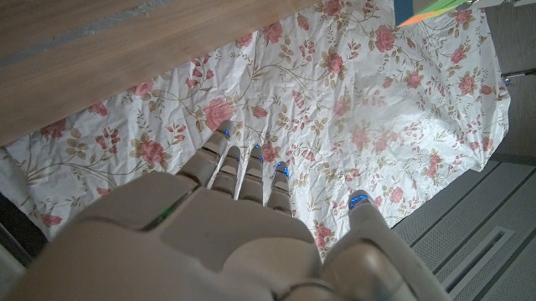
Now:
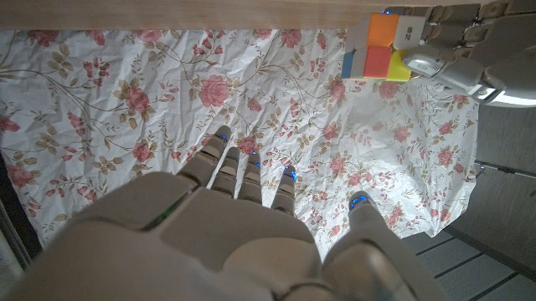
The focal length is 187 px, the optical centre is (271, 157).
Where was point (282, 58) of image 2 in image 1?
[271, 55]
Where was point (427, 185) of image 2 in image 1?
[457, 120]
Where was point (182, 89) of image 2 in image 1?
[189, 124]
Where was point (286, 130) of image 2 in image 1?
[298, 124]
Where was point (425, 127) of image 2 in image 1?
[436, 63]
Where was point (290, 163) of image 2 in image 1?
[311, 154]
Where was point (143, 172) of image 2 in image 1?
hidden
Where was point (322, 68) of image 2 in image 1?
[312, 48]
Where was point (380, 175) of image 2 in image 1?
[406, 129]
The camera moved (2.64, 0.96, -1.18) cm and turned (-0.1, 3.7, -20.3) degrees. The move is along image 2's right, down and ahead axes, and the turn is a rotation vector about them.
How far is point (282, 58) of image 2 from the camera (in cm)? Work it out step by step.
In image 1: (271, 55)
Lens distortion: small, but non-square pixels can throw off triangulation
Estimated depth: about 54.8 cm
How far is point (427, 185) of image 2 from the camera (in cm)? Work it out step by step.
In image 1: (457, 120)
Lens distortion: small
With the camera's turn undone = (457, 120) rotated by (0.1, -3.7, 20.3) degrees = (436, 183)
Disparity in x = 436 - 427 = 9 px, too small to triangulate
Estimated depth: about 84.9 cm
